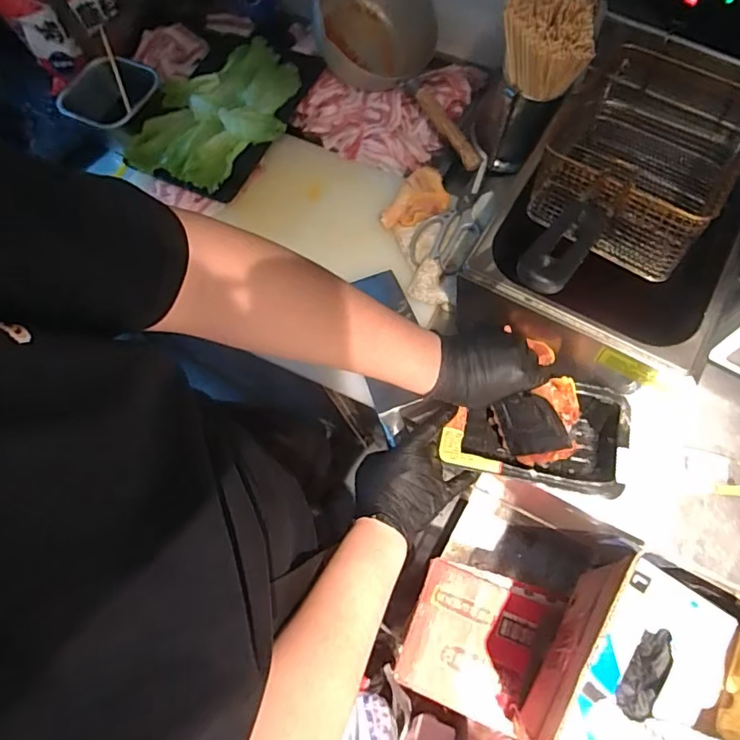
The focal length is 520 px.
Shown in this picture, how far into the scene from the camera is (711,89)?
1.717 feet

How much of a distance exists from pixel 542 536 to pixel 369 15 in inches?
42.36

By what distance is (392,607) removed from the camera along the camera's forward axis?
4.236 feet

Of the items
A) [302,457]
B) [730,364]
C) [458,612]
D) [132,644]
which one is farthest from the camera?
[458,612]

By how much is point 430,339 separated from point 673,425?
0.371 metres

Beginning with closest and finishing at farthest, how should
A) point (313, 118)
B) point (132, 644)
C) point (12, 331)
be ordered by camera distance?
1. point (12, 331)
2. point (132, 644)
3. point (313, 118)

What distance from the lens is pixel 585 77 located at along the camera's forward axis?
0.594 meters

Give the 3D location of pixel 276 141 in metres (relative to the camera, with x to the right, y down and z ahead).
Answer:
(-0.142, -0.361, 0.820)

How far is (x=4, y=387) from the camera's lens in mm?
238

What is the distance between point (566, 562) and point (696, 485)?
0.588 metres

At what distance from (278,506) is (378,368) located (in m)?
0.141

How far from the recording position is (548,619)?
0.894 m

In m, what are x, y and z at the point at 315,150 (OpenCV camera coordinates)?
(-0.081, -0.350, 0.820)

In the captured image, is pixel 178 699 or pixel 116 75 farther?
pixel 116 75

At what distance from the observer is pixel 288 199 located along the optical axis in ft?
2.601

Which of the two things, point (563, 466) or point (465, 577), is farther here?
point (465, 577)

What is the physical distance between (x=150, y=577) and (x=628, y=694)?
59.5 centimetres

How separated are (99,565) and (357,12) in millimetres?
853

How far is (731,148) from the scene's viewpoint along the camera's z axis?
0.547 metres

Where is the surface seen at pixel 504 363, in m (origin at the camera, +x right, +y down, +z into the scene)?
(0.135, -0.008, 0.504)

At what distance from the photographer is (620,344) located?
20.30 inches

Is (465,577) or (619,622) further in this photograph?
(465,577)

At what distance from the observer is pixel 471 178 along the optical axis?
772 millimetres
